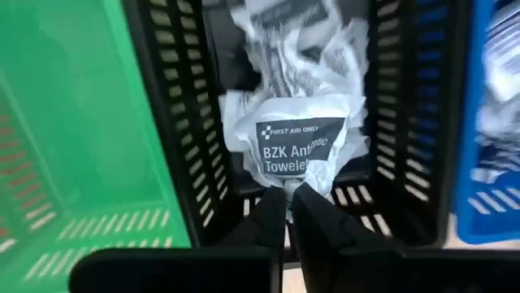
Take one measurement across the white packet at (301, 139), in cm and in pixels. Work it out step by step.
Real size ≈ 4.8 cm
Opposite edges: (236, 129), (344, 146)
Apparent size = √((344 − 236)² + (146 − 129)²) = 109 px
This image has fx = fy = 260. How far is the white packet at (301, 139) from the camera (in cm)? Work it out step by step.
Distance = focal length × real size / apparent size = 260 × 4.8 / 109 = 11.4 cm
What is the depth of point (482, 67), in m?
0.086
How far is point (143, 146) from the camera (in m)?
0.152
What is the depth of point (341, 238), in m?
0.061
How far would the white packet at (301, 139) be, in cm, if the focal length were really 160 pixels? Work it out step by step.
Distance = focal length × real size / apparent size = 160 × 4.8 / 109 = 7.0 cm
